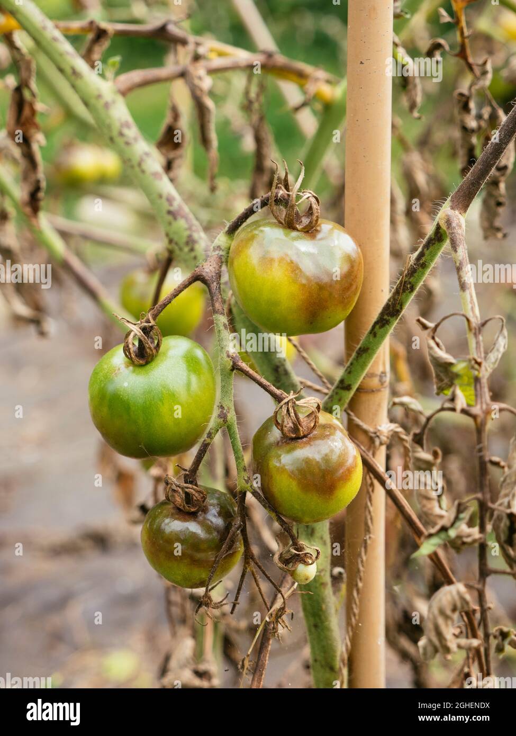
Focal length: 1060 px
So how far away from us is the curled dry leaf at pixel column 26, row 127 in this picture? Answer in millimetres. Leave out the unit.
585

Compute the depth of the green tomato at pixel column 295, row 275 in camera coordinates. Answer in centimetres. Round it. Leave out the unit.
41

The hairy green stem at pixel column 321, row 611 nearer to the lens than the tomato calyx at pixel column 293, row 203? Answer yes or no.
no

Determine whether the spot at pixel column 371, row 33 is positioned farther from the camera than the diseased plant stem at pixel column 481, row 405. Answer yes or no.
yes

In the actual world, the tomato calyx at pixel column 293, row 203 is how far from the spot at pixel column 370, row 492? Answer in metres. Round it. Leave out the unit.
0.15

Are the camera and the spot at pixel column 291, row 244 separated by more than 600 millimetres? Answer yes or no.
no

